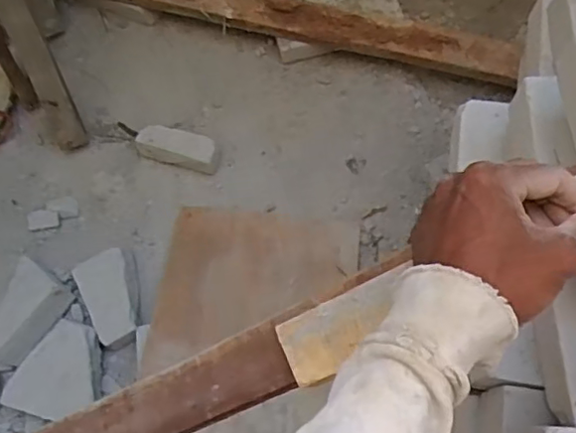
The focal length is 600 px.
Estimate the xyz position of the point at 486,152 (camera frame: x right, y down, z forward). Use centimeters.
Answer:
(27.1, -8.8, 81.5)

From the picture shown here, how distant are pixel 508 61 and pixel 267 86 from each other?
60.7 centimetres

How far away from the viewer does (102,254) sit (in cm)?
135.2

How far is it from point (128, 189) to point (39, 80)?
0.330 m

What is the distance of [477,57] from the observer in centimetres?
144.9

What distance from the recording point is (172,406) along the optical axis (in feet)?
1.784

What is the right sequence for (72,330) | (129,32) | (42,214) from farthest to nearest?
(129,32), (42,214), (72,330)

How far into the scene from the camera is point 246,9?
151.9 cm

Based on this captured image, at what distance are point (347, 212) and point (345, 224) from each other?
33mm

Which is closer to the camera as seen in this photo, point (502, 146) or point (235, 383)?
point (235, 383)

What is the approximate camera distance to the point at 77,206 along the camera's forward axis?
1538 millimetres

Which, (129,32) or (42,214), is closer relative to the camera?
(42,214)

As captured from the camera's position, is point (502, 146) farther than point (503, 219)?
Yes

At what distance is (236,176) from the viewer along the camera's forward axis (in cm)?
151.4

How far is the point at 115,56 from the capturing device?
1.665 meters

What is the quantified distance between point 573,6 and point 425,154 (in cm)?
68.4

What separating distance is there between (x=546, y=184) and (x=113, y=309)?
115.5cm

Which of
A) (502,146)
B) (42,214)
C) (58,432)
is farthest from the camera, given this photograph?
(42,214)

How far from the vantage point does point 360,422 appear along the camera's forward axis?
30.3 cm

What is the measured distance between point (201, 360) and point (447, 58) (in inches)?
46.04

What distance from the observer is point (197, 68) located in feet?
5.350

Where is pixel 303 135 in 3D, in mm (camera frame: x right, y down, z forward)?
(40, -210, 1541)

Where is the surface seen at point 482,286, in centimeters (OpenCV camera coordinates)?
(10.5, 3.8, 32.2)
